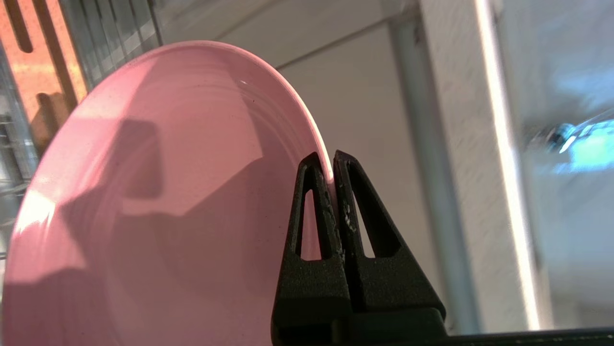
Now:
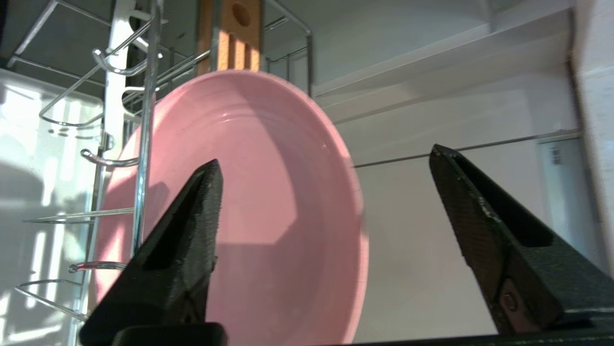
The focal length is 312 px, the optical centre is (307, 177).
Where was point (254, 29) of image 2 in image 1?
out of view
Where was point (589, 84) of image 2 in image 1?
out of view
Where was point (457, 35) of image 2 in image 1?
out of view
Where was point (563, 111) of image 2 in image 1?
out of view
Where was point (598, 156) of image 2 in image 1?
[428, 37]
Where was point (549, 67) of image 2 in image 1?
out of view
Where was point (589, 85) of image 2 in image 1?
out of view
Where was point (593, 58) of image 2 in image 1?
out of view
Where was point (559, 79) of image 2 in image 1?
out of view
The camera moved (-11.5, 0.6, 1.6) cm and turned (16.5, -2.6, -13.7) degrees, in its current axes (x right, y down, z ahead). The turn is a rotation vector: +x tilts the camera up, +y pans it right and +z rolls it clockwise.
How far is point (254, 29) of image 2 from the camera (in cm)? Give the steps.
Same point in image 1: out of view, so can't triangulate
Depth by eye ≈ 29.9 cm
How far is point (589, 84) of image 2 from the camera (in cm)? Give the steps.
Same point in image 1: out of view, so can't triangulate
Depth by eye ≈ 26.9 cm
